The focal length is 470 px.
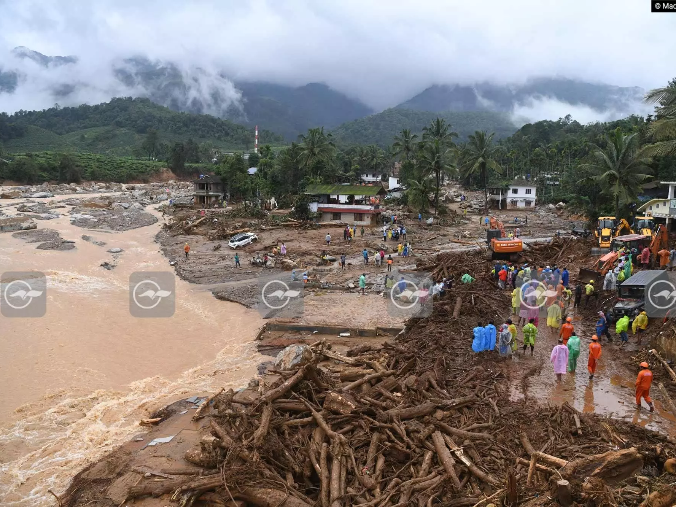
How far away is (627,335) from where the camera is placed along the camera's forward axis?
14140 millimetres

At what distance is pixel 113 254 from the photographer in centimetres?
3304

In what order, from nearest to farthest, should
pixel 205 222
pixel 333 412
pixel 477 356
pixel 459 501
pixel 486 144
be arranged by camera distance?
pixel 459 501 < pixel 333 412 < pixel 477 356 < pixel 205 222 < pixel 486 144

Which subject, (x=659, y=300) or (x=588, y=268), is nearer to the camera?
(x=659, y=300)

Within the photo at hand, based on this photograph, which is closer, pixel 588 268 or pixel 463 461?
pixel 463 461

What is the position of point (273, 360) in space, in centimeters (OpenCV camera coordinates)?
(-211, 349, 1526)

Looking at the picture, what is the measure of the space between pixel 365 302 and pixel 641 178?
72.8 feet

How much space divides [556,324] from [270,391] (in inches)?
425

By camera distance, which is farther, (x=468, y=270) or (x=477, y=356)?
(x=468, y=270)

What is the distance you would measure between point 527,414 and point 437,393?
2012 millimetres

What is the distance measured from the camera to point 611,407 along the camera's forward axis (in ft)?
33.7

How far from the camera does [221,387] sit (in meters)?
12.8

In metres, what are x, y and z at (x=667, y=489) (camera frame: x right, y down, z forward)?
(4.19, 3.00, 5.86)

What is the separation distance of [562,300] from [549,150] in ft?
225

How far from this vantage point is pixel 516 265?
24849 millimetres

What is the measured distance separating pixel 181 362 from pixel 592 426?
12079 millimetres

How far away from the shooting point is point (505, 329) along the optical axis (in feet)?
43.5

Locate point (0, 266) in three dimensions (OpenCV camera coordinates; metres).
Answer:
(-20.06, 0.74, 28.00)

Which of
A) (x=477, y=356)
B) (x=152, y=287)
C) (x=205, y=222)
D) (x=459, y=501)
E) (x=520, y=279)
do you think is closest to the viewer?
(x=459, y=501)

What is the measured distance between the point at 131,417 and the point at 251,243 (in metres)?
24.5

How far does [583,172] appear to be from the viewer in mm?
44808

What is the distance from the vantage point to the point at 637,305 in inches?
577

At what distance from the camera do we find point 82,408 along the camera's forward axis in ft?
40.9
